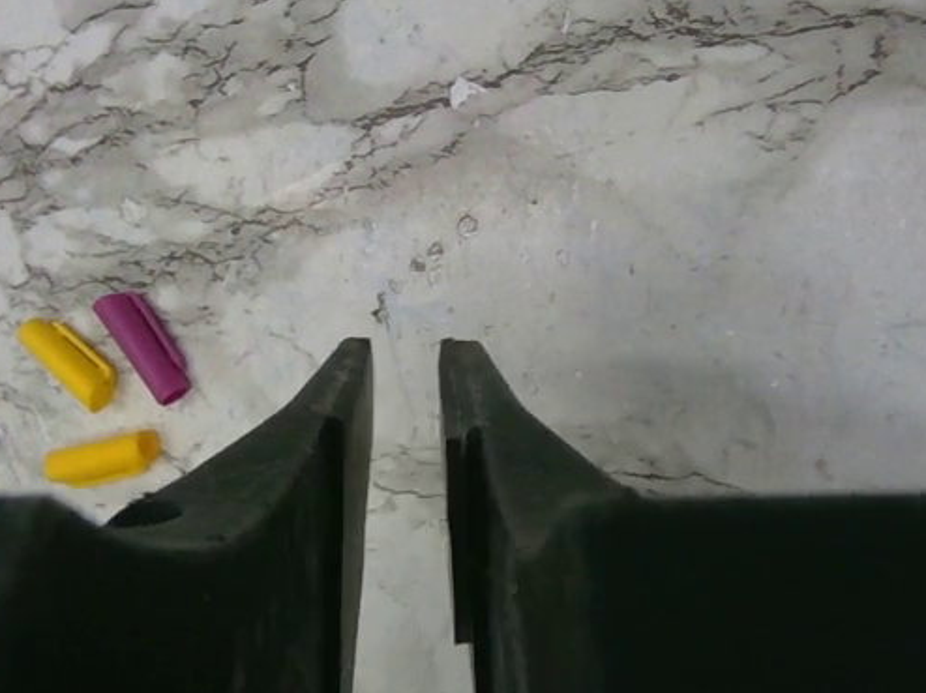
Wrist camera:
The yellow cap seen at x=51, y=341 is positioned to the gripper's left.
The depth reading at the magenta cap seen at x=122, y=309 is 262 mm.
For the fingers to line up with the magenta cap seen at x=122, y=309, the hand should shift 97 mm left.
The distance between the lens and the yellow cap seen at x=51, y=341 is 274 mm.
